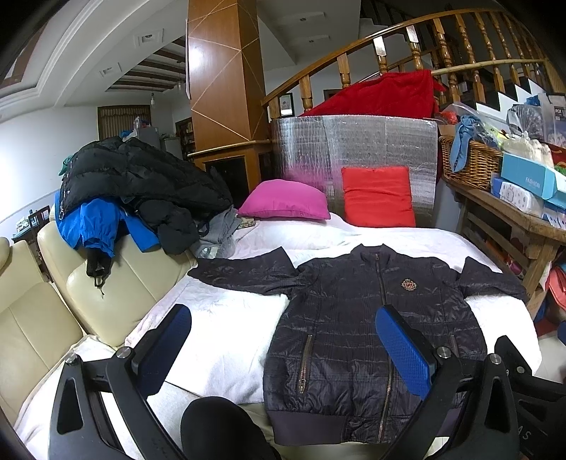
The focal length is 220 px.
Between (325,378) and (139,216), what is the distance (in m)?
0.702

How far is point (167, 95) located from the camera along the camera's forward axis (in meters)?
3.607

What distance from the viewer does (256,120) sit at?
105.9 centimetres

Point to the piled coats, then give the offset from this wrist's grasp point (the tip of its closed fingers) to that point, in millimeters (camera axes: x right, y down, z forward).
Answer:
(141, 176), offset (-451, -245, 433)

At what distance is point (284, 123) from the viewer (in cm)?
109.3

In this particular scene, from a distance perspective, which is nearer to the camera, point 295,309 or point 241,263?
point 295,309

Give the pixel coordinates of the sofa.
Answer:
(42,318)

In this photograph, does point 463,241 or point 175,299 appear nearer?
point 175,299

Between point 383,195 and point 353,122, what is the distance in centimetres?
43.3

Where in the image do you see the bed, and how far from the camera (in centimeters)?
(226,329), 49.5 centimeters

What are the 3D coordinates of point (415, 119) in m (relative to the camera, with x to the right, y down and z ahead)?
(0.713, -0.659, 0.863)

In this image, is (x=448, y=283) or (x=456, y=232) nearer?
(x=448, y=283)

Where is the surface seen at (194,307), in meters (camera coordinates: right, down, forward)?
(-0.259, 0.191, 0.585)

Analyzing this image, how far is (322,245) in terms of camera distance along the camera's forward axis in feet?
2.784

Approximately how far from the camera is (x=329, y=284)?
0.577 m

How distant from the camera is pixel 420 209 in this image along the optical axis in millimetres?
1073

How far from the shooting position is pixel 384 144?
1.010 meters

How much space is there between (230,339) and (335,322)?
0.247 m

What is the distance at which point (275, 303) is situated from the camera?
0.560 meters

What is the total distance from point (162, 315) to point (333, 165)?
3.619 feet
